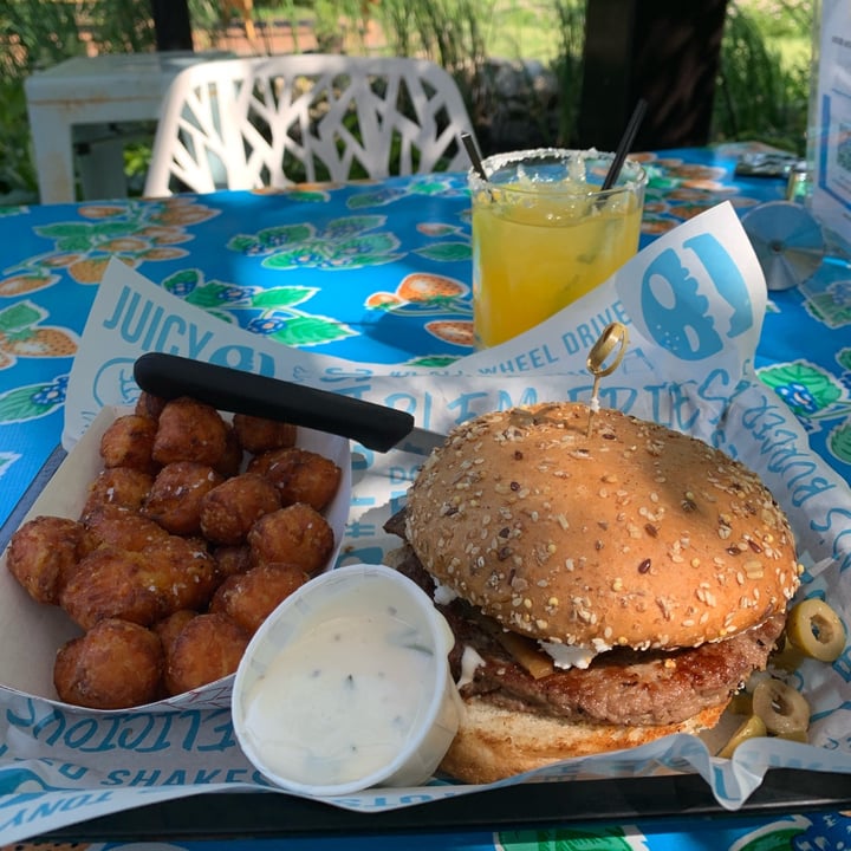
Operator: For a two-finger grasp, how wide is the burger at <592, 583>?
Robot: Around 4.8 in across.
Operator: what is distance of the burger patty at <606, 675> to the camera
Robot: Its depth is about 15.8 in.
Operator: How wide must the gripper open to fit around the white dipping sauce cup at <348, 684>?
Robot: Looks like 2.7 in.
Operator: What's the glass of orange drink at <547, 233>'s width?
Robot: 3.7 in
